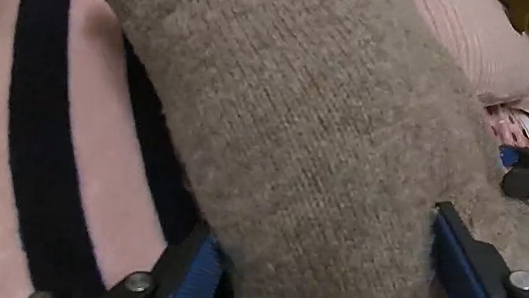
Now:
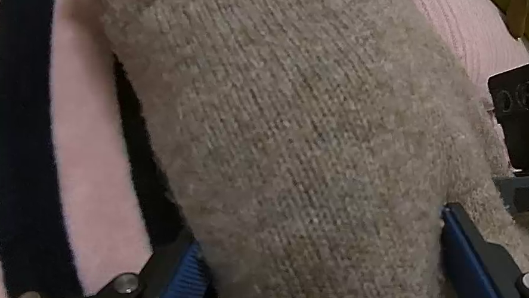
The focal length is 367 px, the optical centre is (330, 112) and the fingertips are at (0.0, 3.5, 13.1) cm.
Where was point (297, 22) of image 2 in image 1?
[305, 27]
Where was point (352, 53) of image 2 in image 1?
[355, 55]
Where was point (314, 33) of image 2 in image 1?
[320, 37]
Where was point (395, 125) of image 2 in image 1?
[393, 119]
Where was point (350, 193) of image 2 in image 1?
[352, 179]
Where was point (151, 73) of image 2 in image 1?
[172, 74]
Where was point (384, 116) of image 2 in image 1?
[384, 111]
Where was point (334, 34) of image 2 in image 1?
[339, 38]
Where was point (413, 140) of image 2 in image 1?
[410, 133]
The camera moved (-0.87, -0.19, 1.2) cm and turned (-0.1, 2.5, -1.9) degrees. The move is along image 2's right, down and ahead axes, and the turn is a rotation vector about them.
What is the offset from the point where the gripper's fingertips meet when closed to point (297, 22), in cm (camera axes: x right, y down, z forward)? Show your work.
Match in image 1: (305, 27)
Lens distortion: small
With the camera's turn undone = (305, 27) rotated by (0.1, -2.5, 1.9) degrees = (292, 25)
Parallax in x = 292 - 297 = -5 px, too small to triangulate
Depth by eye: about 11.4 cm
Right of the camera = (x - centre x) * depth / focal length = (297 - 330) * 11.4 / 367 = -1.0 cm
Down from the camera = (y - centre y) * depth / focal length = (22 - 112) * 11.4 / 367 = -2.8 cm
From the fingertips = (right, down, depth) - fingertips = (-1.0, -2.8, 11.4) - (0.0, 3.5, 13.1) = (-1.0, -6.3, -1.7) cm
Between the fingers? no
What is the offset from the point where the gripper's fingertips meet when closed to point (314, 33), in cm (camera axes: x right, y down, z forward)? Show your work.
Match in image 1: (320, 37)
Lens distortion: small
With the camera's turn undone = (320, 37) rotated by (0.1, -2.5, 1.9) degrees = (306, 36)
Parallax in x = 306 - 314 = -8 px, too small to triangulate
Depth by eye: about 11.4 cm
Right of the camera = (x - centre x) * depth / focal length = (314 - 330) * 11.4 / 367 = -0.5 cm
Down from the camera = (y - centre y) * depth / focal length = (33 - 112) * 11.4 / 367 = -2.5 cm
From the fingertips = (right, down, depth) - fingertips = (-0.5, -2.5, 11.4) - (0.0, 3.5, 13.1) = (-0.5, -6.0, -1.7) cm
Between the fingers? no
